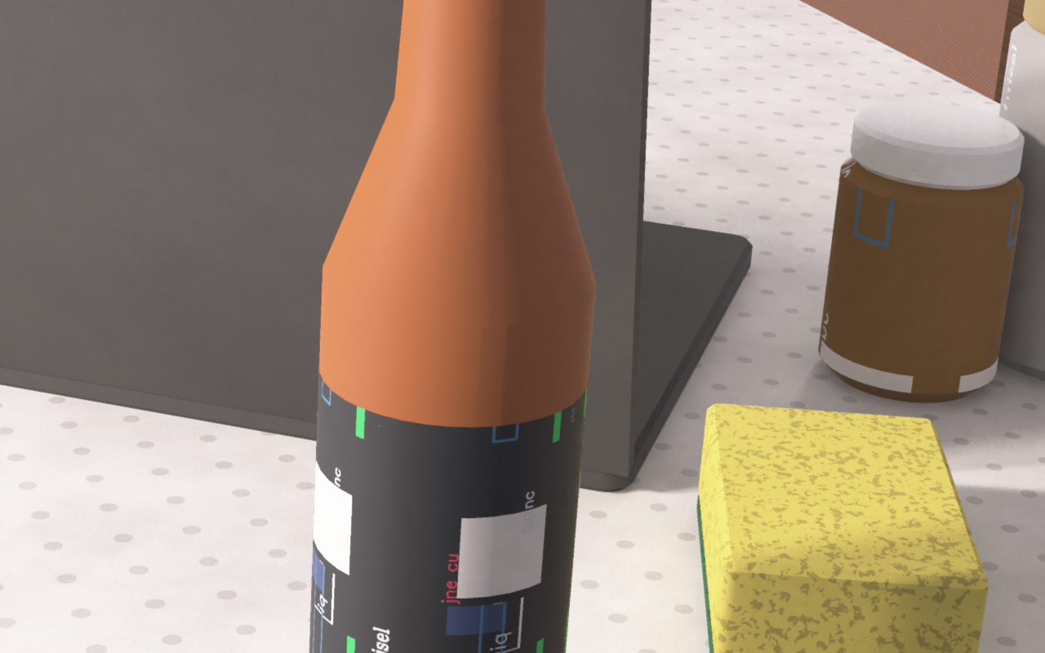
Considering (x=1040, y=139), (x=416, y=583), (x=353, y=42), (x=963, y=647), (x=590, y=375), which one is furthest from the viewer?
(x=1040, y=139)

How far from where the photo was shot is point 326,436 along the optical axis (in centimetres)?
49.4

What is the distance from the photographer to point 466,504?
0.482 m

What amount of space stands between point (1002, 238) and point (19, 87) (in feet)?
1.098

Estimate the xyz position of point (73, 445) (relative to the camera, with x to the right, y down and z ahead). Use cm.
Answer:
(-14.4, 3.8, 72.1)

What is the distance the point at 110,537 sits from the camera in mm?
664

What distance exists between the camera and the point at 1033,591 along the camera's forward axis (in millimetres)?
670

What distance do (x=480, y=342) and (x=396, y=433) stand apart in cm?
2.8

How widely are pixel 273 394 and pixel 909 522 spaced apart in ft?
0.712

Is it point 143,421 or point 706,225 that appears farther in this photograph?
point 706,225

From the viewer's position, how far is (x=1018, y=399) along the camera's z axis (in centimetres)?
80.7

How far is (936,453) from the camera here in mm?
670

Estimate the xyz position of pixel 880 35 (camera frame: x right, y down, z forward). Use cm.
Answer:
(74.3, -60.4, 467.2)

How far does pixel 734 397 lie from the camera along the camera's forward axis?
0.791 metres

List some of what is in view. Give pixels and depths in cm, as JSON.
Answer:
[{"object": "laptop", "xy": [247, 187], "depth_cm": 68.5}]

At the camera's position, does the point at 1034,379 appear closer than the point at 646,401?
No

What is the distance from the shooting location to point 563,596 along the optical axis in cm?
51.1

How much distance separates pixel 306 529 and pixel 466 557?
0.649 ft
